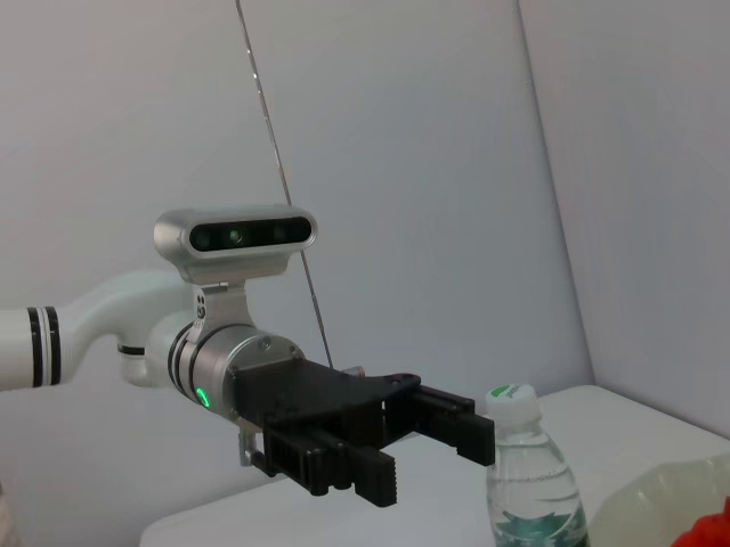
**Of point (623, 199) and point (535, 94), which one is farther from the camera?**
point (535, 94)

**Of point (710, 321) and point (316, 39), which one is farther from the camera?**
point (316, 39)

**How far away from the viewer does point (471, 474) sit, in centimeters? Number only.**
75.1

